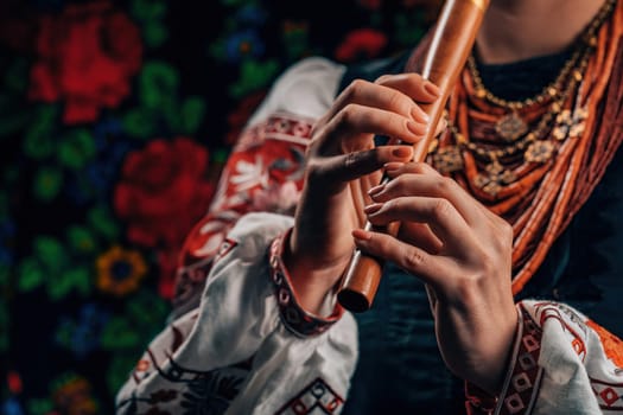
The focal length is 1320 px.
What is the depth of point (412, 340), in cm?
90.1
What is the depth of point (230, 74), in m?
1.338
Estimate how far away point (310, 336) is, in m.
0.894
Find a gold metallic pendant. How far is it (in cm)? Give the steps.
Position in the image: (494, 178)
Endpoints: (476, 185), (512, 172)
Apparent size = √((512 − 476)² + (185 − 172)²) = 38 px
Physical size ≈ 2.6 cm
Depth = focal length × physical size ÷ apparent size = 1320 × 2.6 ÷ 38 = 90.3 cm
